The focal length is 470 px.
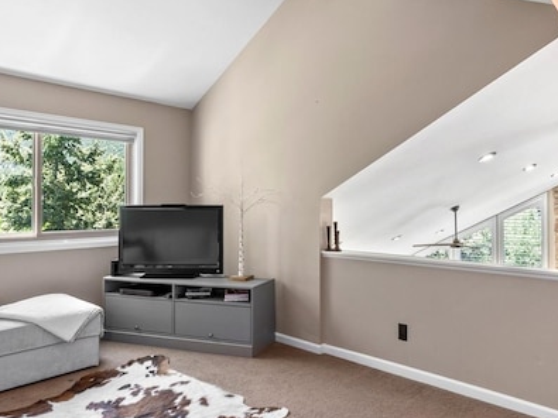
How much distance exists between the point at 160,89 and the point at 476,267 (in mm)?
3537

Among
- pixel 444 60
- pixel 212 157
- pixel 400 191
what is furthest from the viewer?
pixel 212 157

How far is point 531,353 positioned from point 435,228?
336 centimetres

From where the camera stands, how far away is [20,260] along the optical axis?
4342 millimetres

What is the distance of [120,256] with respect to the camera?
4440 mm

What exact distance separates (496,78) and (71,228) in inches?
157

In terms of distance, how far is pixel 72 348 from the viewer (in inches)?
147

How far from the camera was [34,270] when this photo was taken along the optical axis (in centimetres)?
442

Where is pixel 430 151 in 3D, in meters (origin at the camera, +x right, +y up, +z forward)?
(1.22, 0.46, 3.62)

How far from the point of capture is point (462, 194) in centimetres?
506

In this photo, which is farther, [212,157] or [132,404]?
[212,157]

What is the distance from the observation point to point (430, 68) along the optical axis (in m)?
3.10

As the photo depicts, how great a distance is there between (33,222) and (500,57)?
412 cm

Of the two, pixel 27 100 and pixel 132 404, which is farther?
pixel 27 100

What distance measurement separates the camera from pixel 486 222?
23.4 feet

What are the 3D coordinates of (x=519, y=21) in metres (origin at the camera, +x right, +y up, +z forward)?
(1.44, 1.13, 2.63)

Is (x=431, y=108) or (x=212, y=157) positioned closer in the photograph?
(x=431, y=108)

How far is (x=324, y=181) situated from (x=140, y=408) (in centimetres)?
209

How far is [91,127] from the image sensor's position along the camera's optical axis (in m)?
4.71

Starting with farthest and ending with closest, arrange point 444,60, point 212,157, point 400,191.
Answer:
point 212,157, point 400,191, point 444,60

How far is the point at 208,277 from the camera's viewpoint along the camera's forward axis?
14.4 ft

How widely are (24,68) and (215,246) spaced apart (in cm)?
215

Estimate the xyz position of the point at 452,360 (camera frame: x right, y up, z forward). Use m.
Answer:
(1.20, -1.05, 3.09)
